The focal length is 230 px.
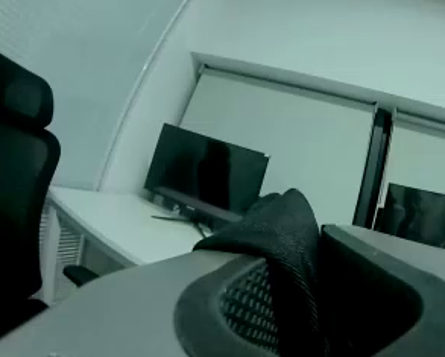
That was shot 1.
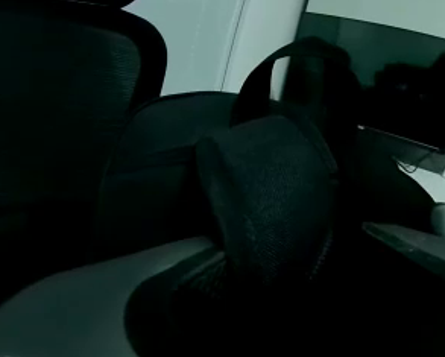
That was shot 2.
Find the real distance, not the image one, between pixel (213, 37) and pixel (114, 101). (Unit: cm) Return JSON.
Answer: {"answer_cm": 54}
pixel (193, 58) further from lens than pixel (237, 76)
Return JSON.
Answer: {"answer": false}
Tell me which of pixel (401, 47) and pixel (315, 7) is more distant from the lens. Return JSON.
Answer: {"answer": "pixel (315, 7)"}
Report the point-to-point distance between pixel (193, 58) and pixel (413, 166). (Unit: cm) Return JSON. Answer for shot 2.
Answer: {"answer_cm": 93}
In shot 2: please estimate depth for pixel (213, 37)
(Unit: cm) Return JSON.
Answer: {"answer_cm": 76}
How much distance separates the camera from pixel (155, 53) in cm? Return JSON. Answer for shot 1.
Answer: {"answer_cm": 139}
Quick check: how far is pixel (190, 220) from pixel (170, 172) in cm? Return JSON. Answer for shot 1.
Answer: {"answer_cm": 30}
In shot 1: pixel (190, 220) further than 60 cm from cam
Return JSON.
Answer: {"answer": true}
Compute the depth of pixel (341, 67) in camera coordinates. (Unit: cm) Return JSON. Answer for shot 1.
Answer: {"answer_cm": 121}
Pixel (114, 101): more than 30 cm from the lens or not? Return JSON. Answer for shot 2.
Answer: {"answer": true}
